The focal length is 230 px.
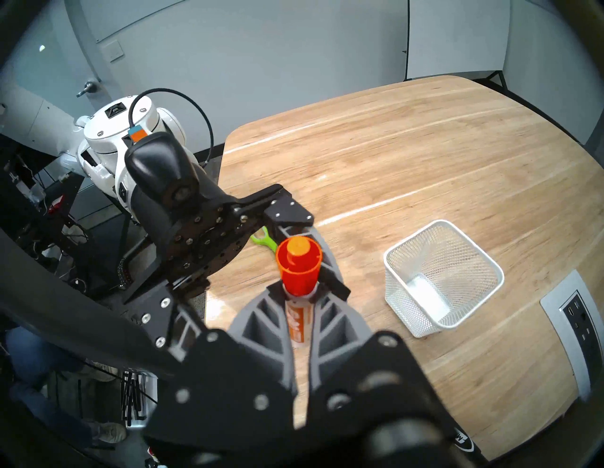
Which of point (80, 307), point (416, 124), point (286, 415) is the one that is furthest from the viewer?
point (416, 124)

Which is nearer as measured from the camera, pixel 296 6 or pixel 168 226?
pixel 168 226

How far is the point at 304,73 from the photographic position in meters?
1.709

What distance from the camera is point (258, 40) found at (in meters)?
1.461

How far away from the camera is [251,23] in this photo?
1.363 metres

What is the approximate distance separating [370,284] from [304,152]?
0.373 m

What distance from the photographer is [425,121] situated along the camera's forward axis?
0.573 metres

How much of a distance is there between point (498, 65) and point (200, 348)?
299.9 cm

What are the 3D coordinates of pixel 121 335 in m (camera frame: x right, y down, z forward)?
(-0.358, 0.217, 0.403)

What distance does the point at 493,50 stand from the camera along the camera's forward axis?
1.553 meters

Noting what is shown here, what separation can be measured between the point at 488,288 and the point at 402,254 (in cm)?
9.7

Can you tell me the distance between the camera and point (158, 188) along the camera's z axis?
12.1 centimetres

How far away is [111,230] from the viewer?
144.2cm

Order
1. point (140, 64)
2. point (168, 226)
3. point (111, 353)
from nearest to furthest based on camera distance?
point (168, 226)
point (111, 353)
point (140, 64)

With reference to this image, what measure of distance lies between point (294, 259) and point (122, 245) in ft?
5.608

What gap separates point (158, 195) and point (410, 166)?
48.4 centimetres

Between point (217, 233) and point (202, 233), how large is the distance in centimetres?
1.3

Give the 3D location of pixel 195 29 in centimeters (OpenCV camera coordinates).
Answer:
(-69.5, -133.0, 129.5)

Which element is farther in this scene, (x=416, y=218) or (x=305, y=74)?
(x=305, y=74)

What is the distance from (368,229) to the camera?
15.47 inches

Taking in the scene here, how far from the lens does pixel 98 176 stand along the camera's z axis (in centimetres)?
20.0

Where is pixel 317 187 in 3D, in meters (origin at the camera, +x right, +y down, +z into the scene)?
(0.039, -0.086, 0.481)

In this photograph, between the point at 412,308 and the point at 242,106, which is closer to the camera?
the point at 412,308
